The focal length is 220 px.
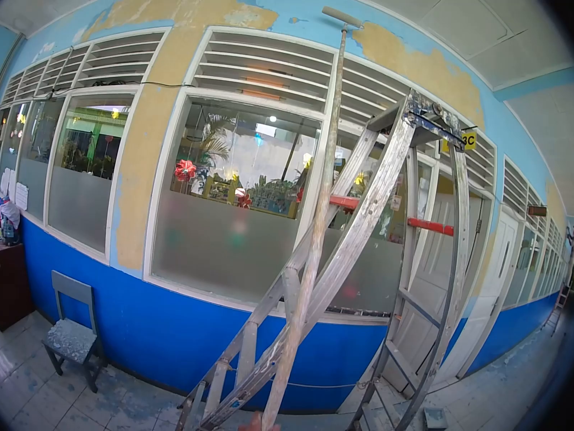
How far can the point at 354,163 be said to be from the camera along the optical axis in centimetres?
73.0

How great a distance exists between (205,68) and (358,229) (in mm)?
1244

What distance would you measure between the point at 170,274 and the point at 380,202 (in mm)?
1135

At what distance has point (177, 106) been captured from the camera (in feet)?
3.116

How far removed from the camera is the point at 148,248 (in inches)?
40.24

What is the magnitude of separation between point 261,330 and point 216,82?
51.12 inches

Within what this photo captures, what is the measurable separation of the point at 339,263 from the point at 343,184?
0.372m

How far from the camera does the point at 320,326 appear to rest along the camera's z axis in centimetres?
122.1

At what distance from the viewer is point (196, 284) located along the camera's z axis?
44.16 inches

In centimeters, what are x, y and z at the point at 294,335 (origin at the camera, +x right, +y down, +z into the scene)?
(1.5, 19.2, 31.8)

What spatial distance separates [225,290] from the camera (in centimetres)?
116.6

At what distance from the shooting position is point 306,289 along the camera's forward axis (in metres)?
0.346

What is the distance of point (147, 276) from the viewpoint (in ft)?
3.427

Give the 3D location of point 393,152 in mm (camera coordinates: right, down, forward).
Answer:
(241, -138, 440)

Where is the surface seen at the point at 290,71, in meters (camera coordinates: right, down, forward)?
(0.035, -0.857, 1.119)

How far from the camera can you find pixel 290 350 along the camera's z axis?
1.014 ft

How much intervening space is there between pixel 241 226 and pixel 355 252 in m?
0.905
